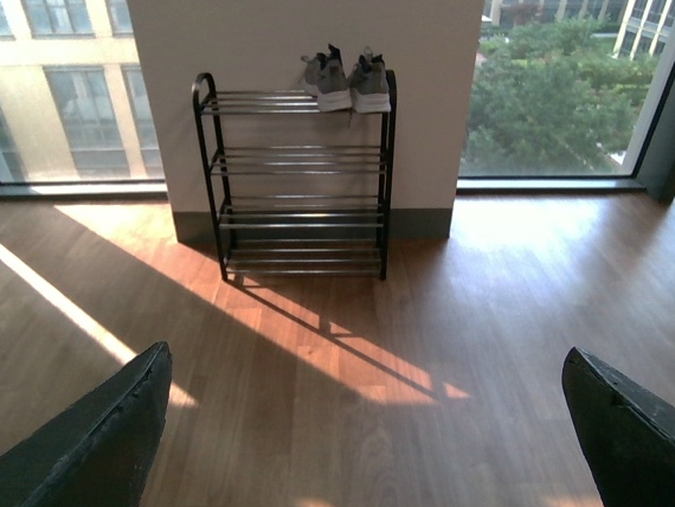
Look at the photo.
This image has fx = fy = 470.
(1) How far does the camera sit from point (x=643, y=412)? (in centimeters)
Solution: 8 centimeters
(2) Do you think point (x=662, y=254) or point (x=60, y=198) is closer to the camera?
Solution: point (x=662, y=254)
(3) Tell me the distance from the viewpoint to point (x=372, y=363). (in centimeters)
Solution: 109 centimeters
